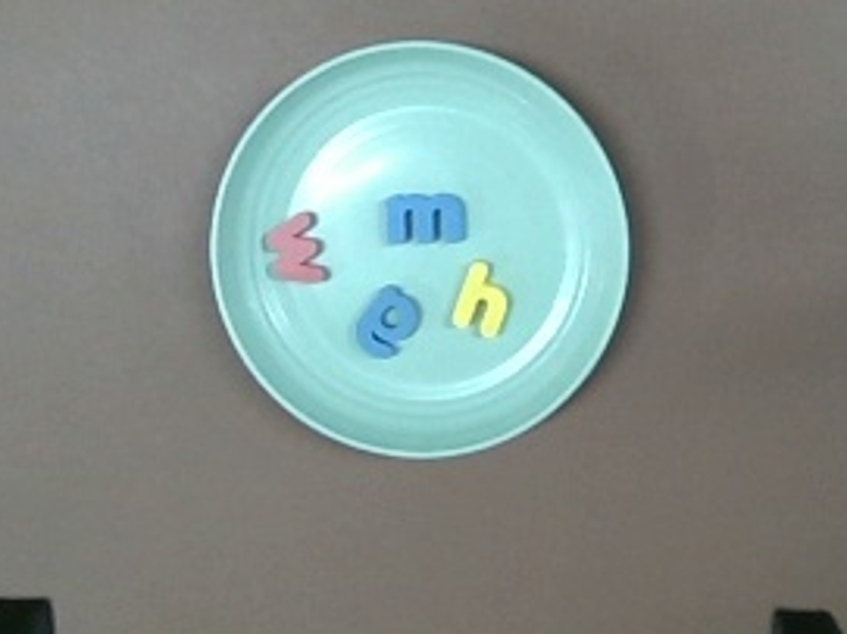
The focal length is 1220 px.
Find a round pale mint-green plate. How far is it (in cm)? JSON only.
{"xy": [423, 323], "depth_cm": 59.9}
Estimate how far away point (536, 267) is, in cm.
59.4
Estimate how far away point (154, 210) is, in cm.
60.7
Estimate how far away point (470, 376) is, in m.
0.598
